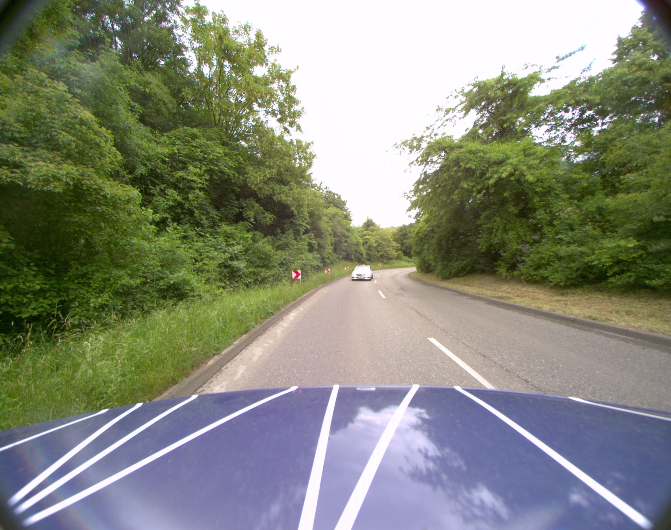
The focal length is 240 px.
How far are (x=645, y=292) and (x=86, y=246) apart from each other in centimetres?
1232

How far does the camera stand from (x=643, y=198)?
6250mm

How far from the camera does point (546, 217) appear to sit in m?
9.42

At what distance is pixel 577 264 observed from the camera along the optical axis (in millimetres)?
7767

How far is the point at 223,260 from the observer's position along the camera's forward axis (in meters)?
10.1

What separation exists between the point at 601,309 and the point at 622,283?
2.69ft

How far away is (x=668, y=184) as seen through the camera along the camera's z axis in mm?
4971

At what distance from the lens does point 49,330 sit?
13.4 feet

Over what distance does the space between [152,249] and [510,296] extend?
12316 mm

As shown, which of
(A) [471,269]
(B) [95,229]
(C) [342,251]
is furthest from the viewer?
(C) [342,251]

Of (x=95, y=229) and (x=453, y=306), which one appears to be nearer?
(x=95, y=229)

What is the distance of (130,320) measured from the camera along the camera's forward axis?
17.8ft

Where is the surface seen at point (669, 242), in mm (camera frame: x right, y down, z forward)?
(8346, -625, 5905)

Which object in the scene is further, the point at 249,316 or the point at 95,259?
the point at 249,316

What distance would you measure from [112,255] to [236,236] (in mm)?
6921

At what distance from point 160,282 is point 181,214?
3521mm

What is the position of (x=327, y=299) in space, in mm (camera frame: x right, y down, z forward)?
(-434, 1567, 11541)

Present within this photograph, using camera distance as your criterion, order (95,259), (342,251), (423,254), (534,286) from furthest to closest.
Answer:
(342,251) > (423,254) > (534,286) > (95,259)

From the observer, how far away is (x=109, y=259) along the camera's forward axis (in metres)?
4.56

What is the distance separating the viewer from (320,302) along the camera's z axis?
420 inches

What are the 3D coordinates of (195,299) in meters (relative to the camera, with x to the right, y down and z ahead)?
(-4.31, 0.96, 7.19)

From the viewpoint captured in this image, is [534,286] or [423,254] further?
[423,254]

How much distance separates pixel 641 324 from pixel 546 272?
3977mm
